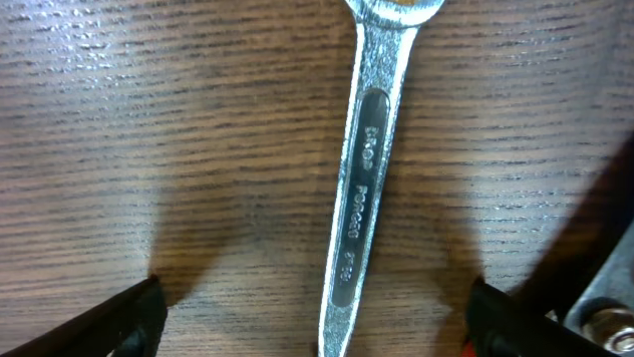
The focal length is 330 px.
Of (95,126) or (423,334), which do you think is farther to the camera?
(423,334)

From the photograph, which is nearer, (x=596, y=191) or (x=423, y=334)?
(x=596, y=191)

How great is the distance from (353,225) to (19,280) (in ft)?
0.326

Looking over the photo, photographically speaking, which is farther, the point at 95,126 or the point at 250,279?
the point at 250,279

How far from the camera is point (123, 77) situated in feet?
0.223

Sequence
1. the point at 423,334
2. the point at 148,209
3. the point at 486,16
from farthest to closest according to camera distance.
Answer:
the point at 423,334, the point at 148,209, the point at 486,16

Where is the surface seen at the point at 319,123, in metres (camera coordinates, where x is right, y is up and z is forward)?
(0.001, 0.012, 0.073)

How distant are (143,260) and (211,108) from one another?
0.050m

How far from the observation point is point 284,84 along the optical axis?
6.9 cm

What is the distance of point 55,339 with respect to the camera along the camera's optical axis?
60 mm

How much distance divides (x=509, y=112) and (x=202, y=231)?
0.261ft

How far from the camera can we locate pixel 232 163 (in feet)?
0.253

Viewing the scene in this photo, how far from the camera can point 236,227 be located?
8.5 cm

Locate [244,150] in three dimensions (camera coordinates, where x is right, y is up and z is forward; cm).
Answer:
(-1.7, 0.6, 7.6)

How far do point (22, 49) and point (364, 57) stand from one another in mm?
70

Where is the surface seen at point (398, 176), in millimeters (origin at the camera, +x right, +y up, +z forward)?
(20, 0, 79)

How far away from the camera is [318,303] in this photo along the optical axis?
99 mm

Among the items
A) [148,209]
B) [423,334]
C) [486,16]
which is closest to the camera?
[486,16]

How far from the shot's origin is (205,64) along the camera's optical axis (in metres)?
0.067

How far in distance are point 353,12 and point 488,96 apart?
0.034 m

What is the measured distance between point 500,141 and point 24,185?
4.55 inches

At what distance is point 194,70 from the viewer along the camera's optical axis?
0.221ft

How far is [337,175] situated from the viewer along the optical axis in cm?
7.9
